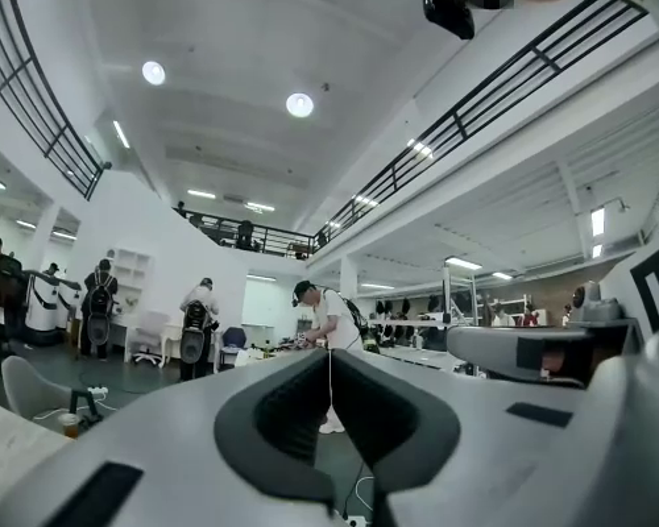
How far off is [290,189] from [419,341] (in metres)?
6.783

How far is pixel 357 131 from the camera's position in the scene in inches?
170.77

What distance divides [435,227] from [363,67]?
3757 mm

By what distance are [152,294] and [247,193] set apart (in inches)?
226.16

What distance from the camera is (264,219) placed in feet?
30.639

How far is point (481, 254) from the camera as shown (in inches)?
139.26

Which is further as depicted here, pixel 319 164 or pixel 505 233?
pixel 319 164

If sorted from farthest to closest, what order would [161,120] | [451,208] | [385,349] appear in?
[161,120], [385,349], [451,208]

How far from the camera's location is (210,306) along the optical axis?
8.538 ft

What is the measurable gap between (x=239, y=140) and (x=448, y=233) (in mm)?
6004

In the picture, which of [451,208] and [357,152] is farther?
[357,152]

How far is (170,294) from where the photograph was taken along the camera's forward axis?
3.098m

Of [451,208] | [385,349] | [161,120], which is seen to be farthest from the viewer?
[161,120]

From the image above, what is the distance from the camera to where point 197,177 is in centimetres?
629.4

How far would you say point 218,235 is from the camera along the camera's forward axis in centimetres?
529.0

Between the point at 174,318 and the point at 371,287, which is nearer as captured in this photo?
the point at 174,318

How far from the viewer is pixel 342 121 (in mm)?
4518

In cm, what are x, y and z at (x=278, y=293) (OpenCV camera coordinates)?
(-167.6, 99.3, 644.4)

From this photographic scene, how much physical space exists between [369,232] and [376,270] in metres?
2.289

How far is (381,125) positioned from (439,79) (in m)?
1.530

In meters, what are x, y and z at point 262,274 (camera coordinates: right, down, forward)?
(-2.009, 0.351, 5.828)

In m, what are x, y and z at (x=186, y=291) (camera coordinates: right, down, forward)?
(-2.696, 0.569, 3.277)

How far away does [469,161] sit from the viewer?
1.706m
